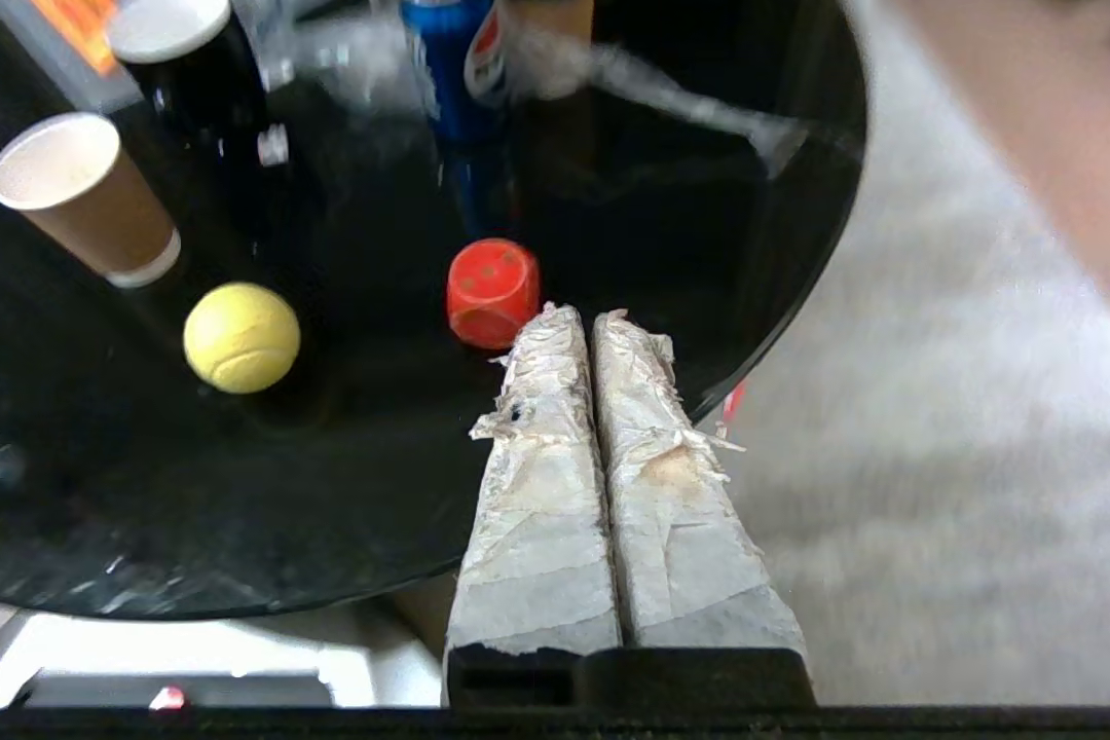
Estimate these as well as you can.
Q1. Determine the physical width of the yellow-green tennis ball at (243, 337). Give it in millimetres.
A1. Approximately 63 millimetres.

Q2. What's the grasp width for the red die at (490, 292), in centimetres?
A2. Approximately 5.5 centimetres.

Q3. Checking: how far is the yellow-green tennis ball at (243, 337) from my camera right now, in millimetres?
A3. Approximately 377 millimetres.

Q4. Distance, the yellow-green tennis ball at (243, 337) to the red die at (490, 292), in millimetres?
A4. Approximately 144 millimetres.

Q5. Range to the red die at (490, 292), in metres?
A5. Approximately 0.379 metres.

